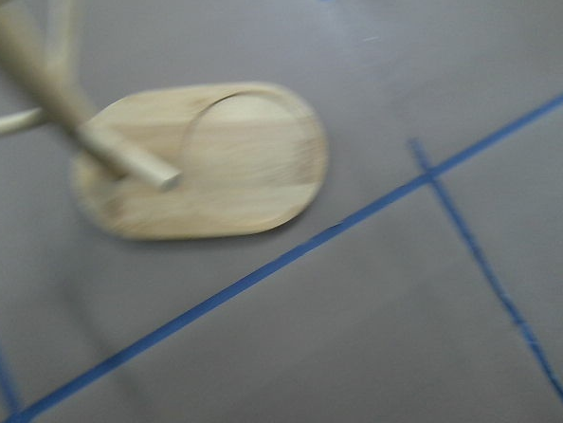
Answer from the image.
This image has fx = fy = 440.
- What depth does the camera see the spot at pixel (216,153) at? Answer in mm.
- 398 mm.
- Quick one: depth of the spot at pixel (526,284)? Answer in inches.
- 16.0 in.
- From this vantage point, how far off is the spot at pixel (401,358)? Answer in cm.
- 38.5 cm.
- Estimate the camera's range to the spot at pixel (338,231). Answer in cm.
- 40.1 cm.
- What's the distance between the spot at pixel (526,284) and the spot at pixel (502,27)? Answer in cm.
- 26.4 cm.
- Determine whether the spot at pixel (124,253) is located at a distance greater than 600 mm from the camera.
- No.
